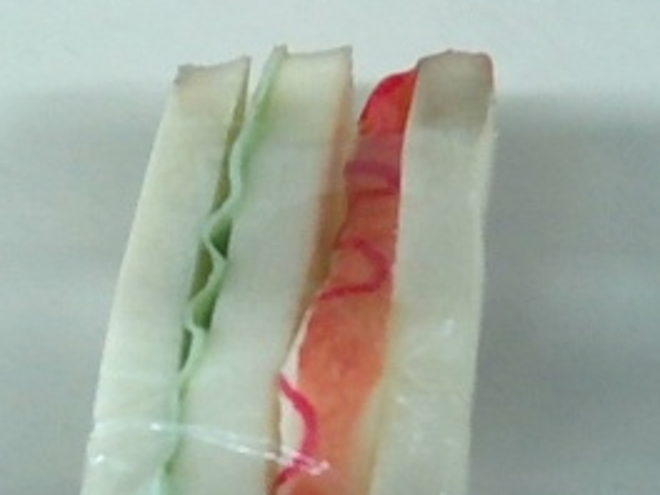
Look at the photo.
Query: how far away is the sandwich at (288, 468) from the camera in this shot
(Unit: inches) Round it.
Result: 4 in
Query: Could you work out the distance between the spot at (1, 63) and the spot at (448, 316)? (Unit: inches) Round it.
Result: 5 in
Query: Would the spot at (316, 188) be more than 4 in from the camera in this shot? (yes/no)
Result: Yes
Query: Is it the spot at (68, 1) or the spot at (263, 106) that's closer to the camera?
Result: The spot at (263, 106)
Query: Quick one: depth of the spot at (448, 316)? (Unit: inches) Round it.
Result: 4 in
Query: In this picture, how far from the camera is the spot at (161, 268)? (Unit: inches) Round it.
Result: 5 in
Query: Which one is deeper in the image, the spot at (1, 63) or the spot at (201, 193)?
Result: The spot at (1, 63)
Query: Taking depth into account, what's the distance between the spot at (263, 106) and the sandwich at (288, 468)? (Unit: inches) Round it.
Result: 2 in
